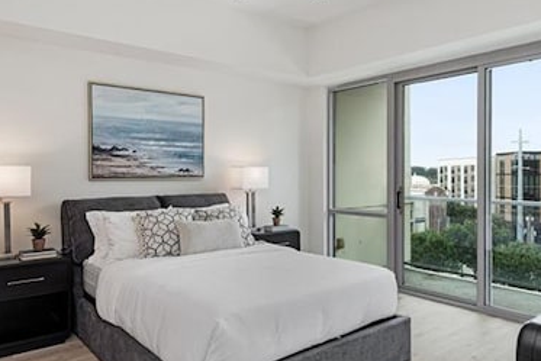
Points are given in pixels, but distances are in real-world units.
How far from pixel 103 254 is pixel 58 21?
181 cm

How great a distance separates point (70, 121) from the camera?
3955mm

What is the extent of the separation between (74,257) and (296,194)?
9.28ft

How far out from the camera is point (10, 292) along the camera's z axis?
10.6ft

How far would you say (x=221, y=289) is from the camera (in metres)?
2.49

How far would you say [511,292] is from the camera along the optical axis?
4.09m

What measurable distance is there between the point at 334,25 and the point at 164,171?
2368 mm

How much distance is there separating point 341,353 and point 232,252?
1248 mm

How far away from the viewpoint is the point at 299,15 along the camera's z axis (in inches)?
186

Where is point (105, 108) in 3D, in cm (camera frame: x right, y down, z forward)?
(-149, -66, 411)

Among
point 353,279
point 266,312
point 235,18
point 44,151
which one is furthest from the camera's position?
point 235,18

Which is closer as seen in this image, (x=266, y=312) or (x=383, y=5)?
(x=266, y=312)

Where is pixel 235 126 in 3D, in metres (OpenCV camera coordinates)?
(-0.39, -0.60, 5.07)

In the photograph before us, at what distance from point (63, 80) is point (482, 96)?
373cm

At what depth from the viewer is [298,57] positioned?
5056 millimetres

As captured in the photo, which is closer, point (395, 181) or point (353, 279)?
point (353, 279)

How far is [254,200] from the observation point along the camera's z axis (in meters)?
5.19

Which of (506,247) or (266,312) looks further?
(506,247)

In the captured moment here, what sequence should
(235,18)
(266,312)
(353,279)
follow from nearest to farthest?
(266,312) < (353,279) < (235,18)

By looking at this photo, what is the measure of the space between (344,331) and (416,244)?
2468mm

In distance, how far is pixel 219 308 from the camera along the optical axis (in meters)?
2.20

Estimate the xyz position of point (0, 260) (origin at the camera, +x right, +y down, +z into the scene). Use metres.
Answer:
(-1.97, 0.58, 3.35)

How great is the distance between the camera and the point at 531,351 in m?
0.96
